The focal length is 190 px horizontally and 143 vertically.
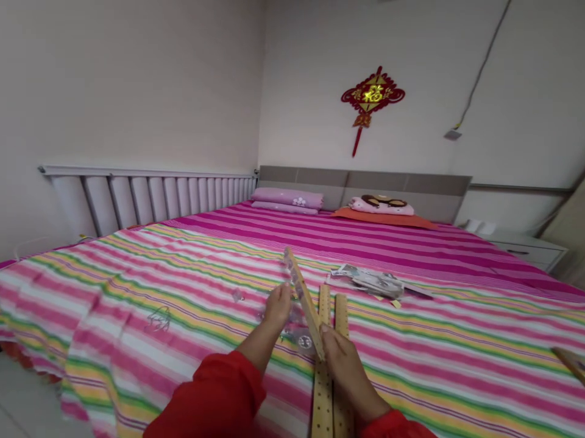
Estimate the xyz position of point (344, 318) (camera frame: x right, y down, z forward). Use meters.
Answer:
(0.132, 0.345, 0.511)

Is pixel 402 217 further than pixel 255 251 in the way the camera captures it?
Yes

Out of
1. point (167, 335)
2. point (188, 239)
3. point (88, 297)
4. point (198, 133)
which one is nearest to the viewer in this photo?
point (167, 335)

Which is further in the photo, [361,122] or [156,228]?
[361,122]

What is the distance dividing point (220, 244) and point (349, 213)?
3.948ft

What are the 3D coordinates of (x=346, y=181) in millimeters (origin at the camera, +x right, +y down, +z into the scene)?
(567, -528, 2151)

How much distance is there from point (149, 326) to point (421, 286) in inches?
33.83

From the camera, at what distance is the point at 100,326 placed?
39.4cm

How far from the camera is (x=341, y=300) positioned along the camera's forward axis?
594 millimetres

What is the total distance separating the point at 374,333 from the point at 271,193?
5.240 feet

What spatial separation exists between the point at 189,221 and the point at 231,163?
40.24 inches

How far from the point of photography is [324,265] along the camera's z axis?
0.815m

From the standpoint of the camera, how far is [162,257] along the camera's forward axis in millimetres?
713

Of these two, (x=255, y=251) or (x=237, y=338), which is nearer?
(x=237, y=338)

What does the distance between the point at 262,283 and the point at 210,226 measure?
733 mm

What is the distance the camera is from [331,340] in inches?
13.61

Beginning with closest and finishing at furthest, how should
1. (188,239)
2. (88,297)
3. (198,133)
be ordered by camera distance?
(88,297)
(188,239)
(198,133)

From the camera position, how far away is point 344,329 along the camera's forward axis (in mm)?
483

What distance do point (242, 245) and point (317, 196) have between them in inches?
44.71

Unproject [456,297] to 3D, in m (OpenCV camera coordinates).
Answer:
(0.547, 0.351, 0.708)

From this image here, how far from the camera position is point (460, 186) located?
2105 millimetres

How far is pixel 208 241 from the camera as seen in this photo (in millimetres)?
915

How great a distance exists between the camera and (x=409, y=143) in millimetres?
2066
